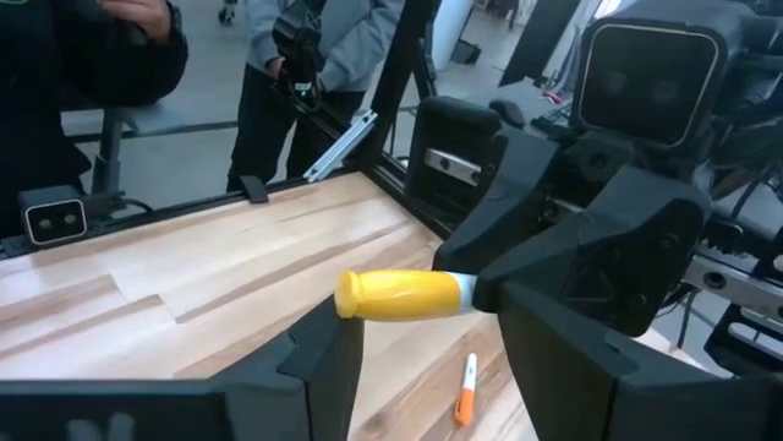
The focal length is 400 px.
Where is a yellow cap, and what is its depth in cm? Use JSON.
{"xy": [393, 294], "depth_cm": 9.3}
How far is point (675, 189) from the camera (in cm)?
12.5
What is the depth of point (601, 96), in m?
0.159
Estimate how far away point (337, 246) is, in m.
0.522
